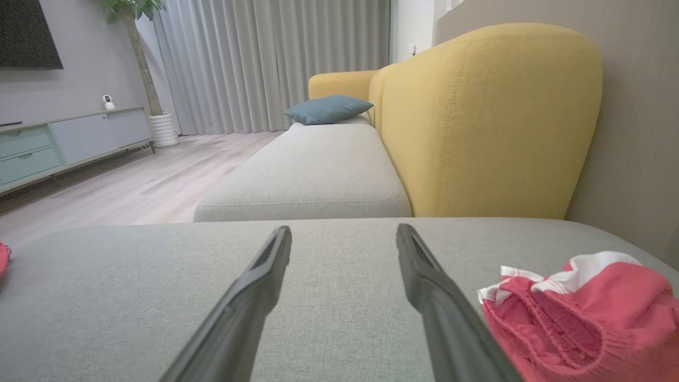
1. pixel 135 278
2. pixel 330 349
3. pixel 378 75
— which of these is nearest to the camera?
pixel 330 349

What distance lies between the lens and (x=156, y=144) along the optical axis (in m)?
3.012

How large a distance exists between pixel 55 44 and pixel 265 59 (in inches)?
80.13

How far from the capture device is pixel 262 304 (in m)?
0.077

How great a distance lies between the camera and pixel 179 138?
367.7 centimetres

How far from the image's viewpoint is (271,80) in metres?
3.461

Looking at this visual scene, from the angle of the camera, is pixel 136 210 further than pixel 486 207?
Yes

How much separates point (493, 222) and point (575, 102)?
26.2 cm

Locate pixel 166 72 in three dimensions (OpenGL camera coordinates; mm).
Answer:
(-2350, 1891, -3455)

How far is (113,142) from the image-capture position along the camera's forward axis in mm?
2313

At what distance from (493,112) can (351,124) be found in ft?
3.743

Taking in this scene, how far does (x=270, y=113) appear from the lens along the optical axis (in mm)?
3651

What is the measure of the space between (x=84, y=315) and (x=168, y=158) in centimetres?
277.9

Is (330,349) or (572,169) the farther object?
(572,169)

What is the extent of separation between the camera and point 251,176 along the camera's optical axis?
2.414 ft

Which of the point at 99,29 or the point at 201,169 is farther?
the point at 99,29

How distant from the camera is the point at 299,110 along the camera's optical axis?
5.677 feet

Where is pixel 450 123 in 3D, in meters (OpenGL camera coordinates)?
(0.207, 0.167, -0.489)

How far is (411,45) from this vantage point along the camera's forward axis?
206.1cm

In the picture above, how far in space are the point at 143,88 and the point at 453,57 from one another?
148.41 inches

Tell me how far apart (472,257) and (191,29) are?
168.44 inches

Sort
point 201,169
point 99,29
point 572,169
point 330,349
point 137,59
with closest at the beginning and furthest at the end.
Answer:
1. point 330,349
2. point 572,169
3. point 201,169
4. point 99,29
5. point 137,59

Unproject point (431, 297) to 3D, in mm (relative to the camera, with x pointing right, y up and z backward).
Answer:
(27, -25, -77)
